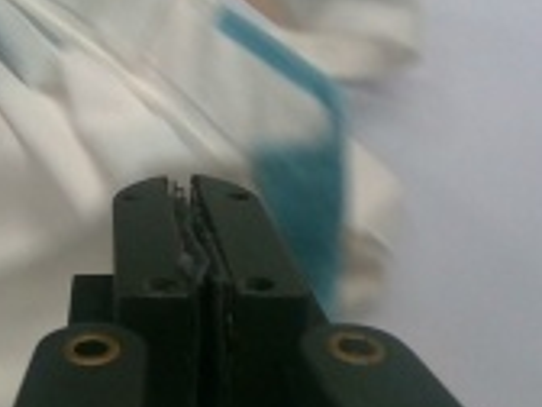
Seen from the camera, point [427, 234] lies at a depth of 24.1 cm.
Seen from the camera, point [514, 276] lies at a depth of 23.2 cm.
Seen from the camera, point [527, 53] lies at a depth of 30.5 cm.
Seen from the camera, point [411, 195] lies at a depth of 25.2 cm.
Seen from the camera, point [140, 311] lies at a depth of 7.8 cm.
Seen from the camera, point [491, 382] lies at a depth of 20.8 cm.
